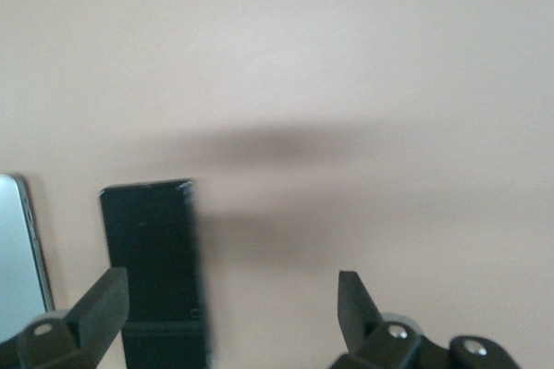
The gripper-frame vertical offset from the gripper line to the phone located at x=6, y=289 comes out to 68 millimeters down.
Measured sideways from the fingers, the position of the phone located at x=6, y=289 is 194 millimeters to the left.
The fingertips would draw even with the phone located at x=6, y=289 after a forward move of 117 millimeters.
